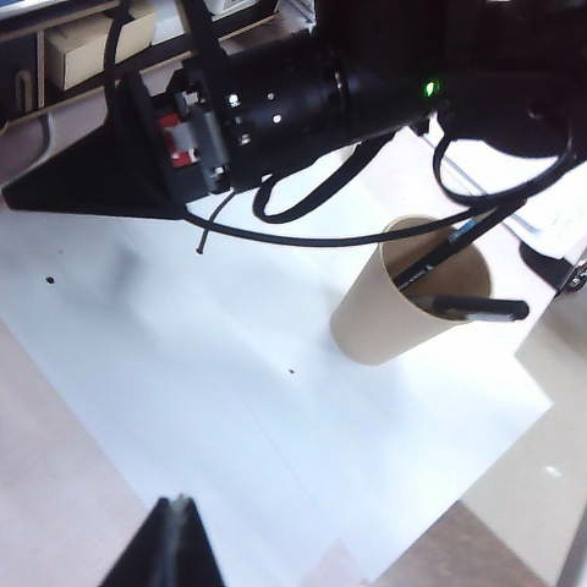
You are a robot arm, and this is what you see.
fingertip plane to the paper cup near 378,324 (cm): 23
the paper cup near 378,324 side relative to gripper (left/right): right
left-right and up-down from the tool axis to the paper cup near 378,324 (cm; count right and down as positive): (10, 10)
